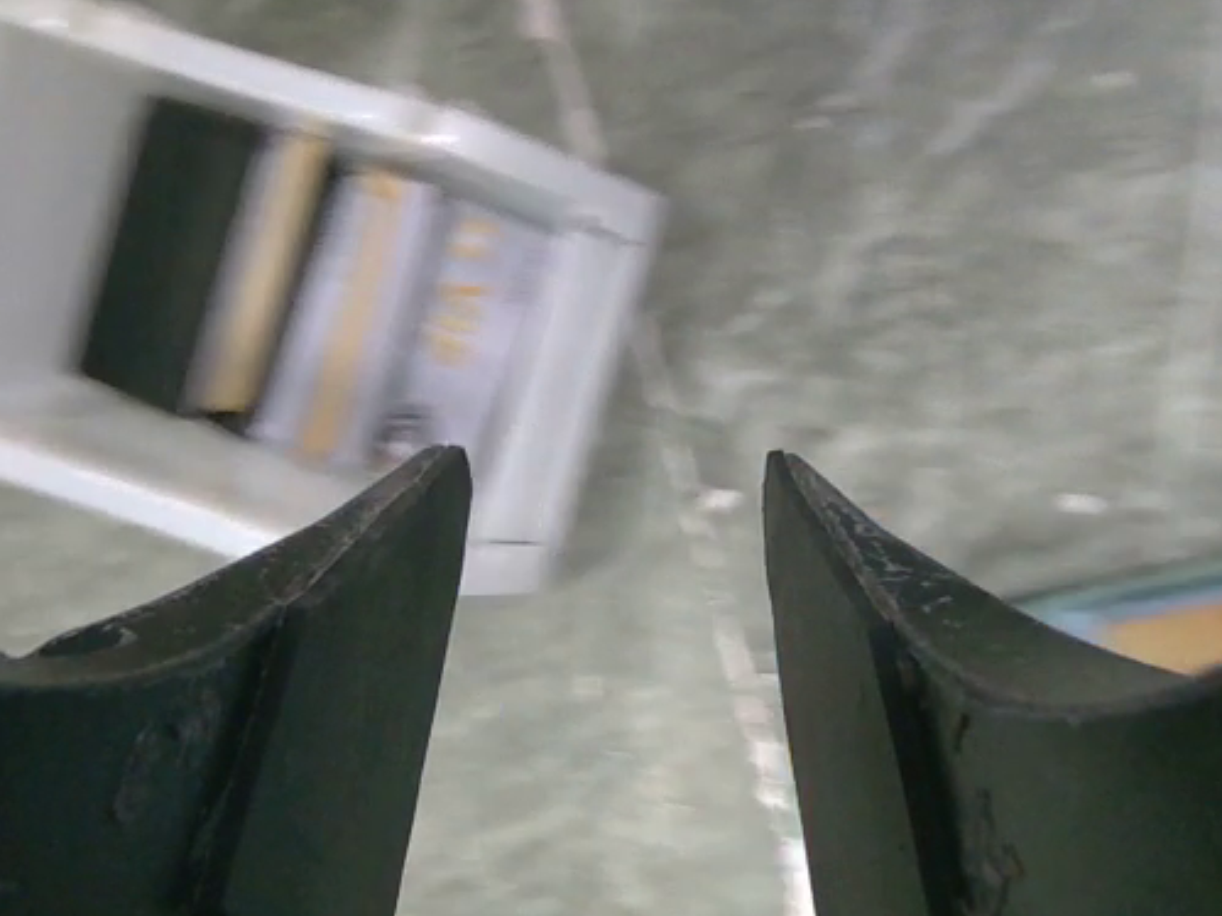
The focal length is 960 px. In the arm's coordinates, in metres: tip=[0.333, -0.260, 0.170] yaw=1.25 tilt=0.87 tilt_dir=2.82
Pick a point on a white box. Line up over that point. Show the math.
White box: pixel (20, 155)
Where the gripper would land: (667, 416)
Offset right in the image ≈ -0.177 m
Offset up in the image ≈ 0.075 m
Image right, in the arm's axes = (cos(yaw), sin(yaw)) = (cos(1.25), sin(1.25)) = (0.315, 0.949)
Image up, in the arm's axes = (-sin(yaw), cos(yaw)) = (-0.949, 0.315)
Move = offset right × image right + offset up × image up = -0.177 × (0.315, 0.949) + 0.075 × (-0.949, 0.315) = (-0.127, -0.144) m
New position = tip + move = (0.333, -0.260) + (-0.127, -0.144) = (0.206, -0.404) m
Length of the move = √((-0.127)² + (-0.144)²) = 0.192 m
Lined up already (within 0.02 m)? 0.192 ≥ 0.02, so no
